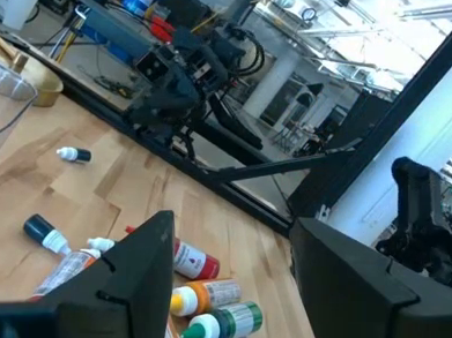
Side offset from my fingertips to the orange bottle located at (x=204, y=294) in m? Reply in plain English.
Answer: 0.010 m to the left or so.
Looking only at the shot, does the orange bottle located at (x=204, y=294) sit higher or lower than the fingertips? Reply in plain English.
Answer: In the shot, the orange bottle located at (x=204, y=294) appears lower than the fingertips.
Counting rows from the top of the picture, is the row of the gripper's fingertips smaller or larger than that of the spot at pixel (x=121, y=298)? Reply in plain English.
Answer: The row number is smaller for the gripper's fingertips.
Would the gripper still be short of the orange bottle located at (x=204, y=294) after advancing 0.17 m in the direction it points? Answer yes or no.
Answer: yes
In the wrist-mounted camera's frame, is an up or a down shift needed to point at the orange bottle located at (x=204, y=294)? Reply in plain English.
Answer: Down, toward the orange bottle located at (x=204, y=294).
